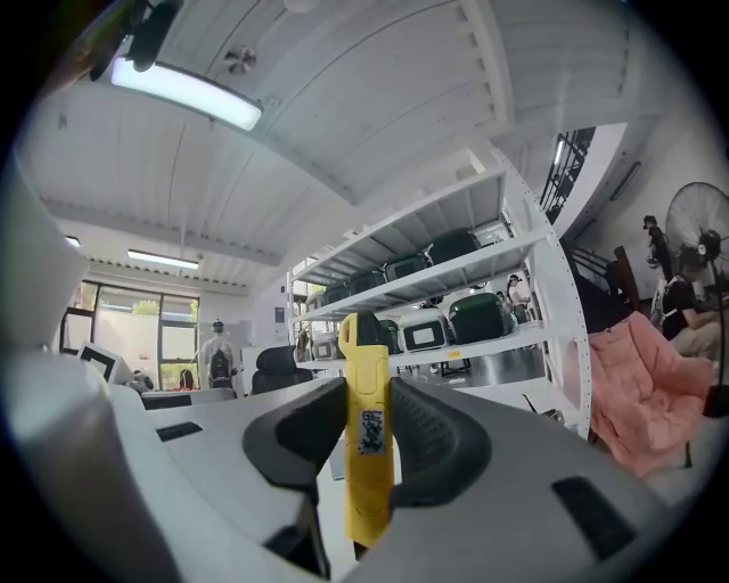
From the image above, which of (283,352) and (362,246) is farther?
(362,246)

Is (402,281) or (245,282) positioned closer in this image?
(402,281)

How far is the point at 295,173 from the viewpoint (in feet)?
4.965

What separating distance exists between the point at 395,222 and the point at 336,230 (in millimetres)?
1546

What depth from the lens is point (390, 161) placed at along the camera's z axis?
1729mm

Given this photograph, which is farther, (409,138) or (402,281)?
(409,138)

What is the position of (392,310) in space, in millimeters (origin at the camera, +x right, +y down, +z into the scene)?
(259, 151, 1709)

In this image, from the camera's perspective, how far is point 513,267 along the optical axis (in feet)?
3.593

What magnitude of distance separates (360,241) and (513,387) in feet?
5.253

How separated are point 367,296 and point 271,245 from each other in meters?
2.607

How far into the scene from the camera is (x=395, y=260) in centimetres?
119.2

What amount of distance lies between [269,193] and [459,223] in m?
2.165

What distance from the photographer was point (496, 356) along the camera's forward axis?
336.0 centimetres

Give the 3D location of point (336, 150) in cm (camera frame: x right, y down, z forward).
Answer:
(-31.9, -154.7, 152.5)

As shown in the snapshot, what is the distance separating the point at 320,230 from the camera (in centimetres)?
258.9

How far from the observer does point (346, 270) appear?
5.999 ft

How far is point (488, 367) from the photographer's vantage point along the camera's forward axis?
2909 millimetres

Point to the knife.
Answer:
(368, 454)
